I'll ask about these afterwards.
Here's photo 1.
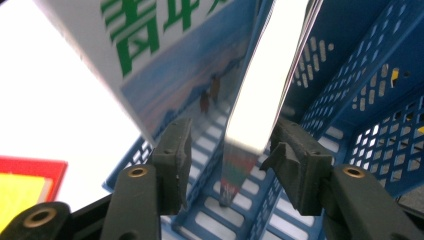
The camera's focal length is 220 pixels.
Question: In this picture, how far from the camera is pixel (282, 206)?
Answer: About 299 millimetres

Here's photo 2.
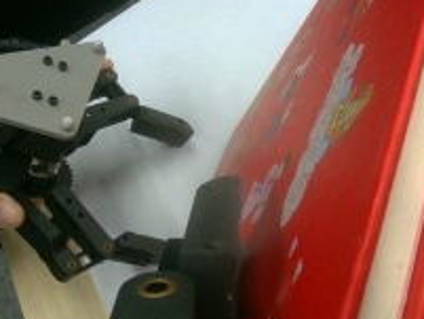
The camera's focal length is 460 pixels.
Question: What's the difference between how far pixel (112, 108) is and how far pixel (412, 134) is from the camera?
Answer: About 235 millimetres

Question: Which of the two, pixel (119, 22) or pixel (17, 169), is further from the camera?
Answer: Pixel (119, 22)

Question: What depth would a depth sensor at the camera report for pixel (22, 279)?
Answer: About 353 millimetres

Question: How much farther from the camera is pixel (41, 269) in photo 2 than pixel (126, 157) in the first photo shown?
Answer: 108 millimetres

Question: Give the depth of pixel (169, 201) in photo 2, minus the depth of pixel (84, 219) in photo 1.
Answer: 259 millimetres

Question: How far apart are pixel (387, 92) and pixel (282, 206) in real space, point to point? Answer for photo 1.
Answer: About 194 millimetres

